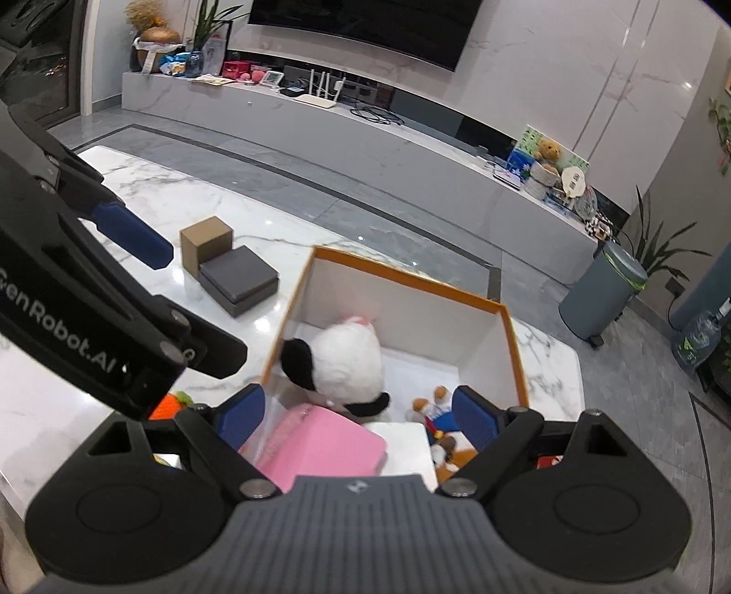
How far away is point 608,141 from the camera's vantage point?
121.2 centimetres

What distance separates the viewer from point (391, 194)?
1.58 metres

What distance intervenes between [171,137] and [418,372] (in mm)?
1889

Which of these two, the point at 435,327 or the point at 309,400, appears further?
the point at 435,327

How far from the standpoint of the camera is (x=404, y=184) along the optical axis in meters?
1.52

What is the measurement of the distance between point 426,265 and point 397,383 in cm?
97.0

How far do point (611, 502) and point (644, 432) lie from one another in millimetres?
1535

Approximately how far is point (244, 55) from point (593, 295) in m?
2.23

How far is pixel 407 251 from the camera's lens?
1307 mm

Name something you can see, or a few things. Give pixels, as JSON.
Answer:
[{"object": "orange toy", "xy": [167, 405]}]

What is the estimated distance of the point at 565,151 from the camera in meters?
1.32

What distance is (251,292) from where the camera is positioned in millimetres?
366

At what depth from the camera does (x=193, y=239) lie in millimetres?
356

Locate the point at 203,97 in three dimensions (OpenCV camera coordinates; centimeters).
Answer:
(-91.3, -120.7, 152.7)

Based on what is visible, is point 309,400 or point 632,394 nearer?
point 309,400

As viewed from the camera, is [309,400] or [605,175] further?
[605,175]

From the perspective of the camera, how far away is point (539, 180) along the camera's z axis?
53.97 inches

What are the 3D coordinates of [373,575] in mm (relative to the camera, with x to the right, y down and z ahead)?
(1, 36, 36)
